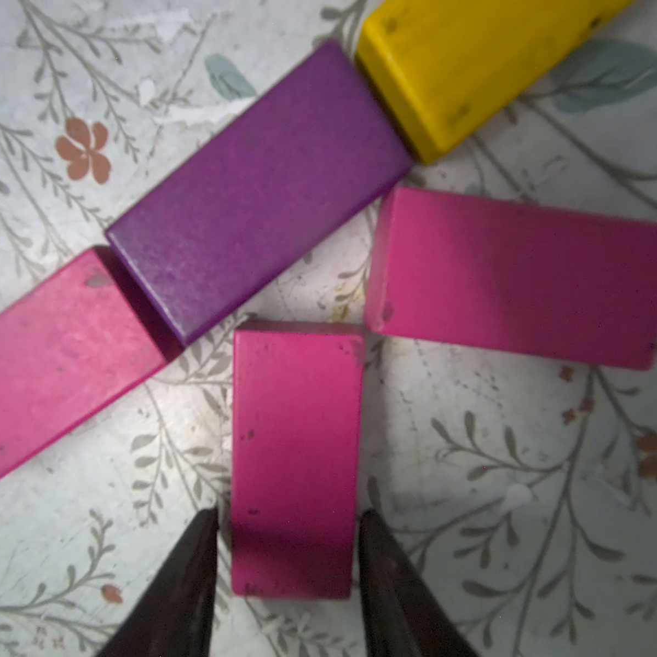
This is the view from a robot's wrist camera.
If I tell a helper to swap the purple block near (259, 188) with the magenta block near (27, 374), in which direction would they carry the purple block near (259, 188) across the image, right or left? left
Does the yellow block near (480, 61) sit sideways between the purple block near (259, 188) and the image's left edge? no
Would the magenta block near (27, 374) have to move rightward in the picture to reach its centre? yes
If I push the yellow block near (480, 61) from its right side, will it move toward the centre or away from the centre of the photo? toward the centre
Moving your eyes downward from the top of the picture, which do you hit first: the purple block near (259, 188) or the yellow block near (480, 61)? the yellow block
